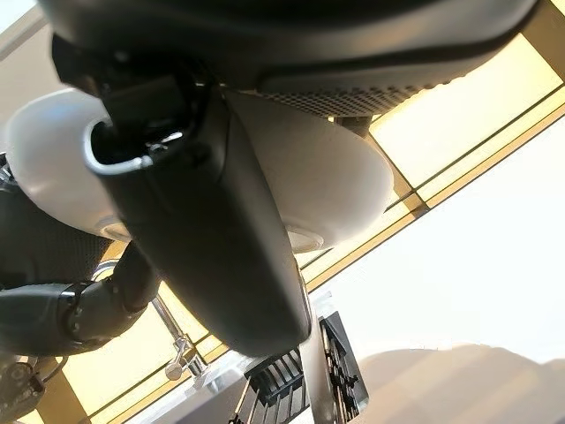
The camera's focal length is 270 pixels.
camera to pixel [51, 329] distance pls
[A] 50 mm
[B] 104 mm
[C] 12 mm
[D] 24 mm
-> B
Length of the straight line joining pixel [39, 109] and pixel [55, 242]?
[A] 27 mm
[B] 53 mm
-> B
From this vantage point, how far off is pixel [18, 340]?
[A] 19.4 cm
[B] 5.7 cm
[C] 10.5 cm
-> C
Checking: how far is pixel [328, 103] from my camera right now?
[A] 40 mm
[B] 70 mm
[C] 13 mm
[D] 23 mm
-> B
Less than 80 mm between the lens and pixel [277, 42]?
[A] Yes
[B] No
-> A
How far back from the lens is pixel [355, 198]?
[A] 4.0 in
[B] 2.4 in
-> A
